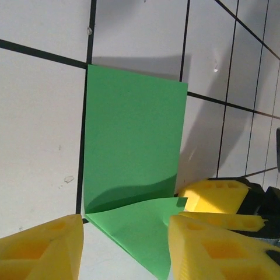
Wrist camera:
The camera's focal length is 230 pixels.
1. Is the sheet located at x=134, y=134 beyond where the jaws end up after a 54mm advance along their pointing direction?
Yes.
